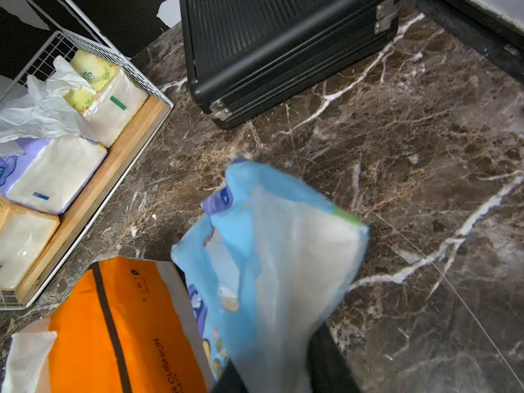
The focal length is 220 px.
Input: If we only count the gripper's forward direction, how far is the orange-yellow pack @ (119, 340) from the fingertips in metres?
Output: 0.023
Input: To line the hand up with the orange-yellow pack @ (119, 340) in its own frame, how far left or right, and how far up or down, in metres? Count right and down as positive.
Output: (-0.103, 0.045)
